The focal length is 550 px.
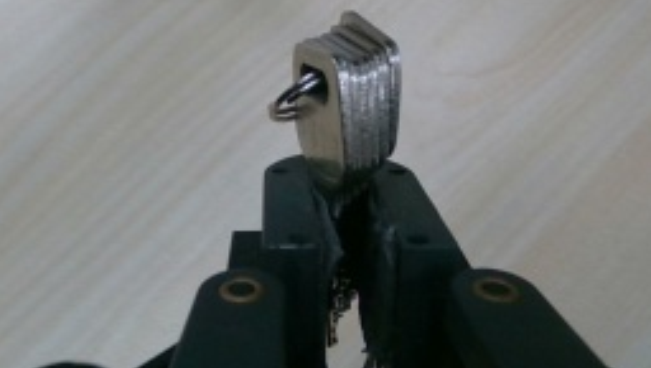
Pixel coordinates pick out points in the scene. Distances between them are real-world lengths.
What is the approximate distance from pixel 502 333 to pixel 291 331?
30 millimetres

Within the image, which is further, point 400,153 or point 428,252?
point 400,153

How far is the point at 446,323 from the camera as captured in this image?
7.3 centimetres

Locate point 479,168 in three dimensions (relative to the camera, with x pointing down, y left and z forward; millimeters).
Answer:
(-6, -57, 209)

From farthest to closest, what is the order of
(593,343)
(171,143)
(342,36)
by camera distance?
1. (171,143)
2. (593,343)
3. (342,36)

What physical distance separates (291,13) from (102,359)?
153 mm

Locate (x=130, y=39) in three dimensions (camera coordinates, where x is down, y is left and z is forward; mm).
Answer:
(-62, 83, 227)

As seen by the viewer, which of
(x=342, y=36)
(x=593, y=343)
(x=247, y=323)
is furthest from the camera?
(x=593, y=343)

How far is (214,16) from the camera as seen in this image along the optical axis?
0.230 meters

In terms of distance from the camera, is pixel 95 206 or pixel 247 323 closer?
pixel 247 323

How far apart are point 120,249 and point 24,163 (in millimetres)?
55

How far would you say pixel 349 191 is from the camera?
0.099m

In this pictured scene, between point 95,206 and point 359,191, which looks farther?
point 95,206

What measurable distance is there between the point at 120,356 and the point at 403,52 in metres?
0.157

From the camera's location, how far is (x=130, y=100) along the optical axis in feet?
0.715

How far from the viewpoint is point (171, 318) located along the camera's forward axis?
0.631ft

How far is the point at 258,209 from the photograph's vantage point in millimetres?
204

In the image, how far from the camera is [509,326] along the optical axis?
6.5 centimetres

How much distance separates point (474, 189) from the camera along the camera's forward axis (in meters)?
0.207

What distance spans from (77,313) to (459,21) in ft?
0.612

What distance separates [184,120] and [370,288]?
14.3 centimetres

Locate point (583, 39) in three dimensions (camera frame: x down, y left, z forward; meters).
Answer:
(-0.059, -0.103, 0.226)

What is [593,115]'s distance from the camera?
216 millimetres
